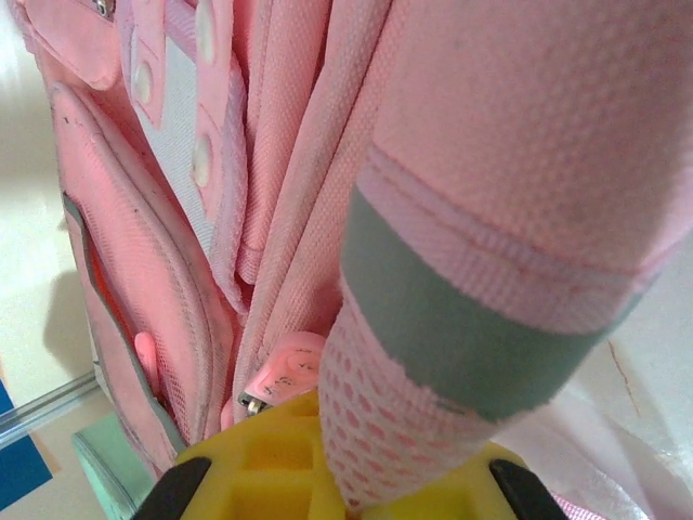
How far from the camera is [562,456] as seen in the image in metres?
0.167

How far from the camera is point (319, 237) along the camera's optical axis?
0.334 ft

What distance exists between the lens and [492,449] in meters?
0.066

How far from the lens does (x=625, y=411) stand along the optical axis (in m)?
0.145

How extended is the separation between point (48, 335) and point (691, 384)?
0.839 meters

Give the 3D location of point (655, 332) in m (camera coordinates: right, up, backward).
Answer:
(0.097, -0.023, -0.130)

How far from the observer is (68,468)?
0.770m

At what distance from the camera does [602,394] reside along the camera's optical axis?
0.149 m

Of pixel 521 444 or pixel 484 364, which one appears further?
pixel 521 444

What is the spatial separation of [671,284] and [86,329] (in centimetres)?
86.3

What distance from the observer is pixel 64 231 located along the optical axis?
22.98 inches

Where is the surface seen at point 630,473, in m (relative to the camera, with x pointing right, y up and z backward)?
(0.104, -0.078, -0.152)

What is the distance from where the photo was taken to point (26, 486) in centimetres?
73.4

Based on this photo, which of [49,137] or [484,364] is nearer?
[484,364]

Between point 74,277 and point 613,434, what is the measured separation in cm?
72.2

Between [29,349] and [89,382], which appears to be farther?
[89,382]

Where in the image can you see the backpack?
[434,359]
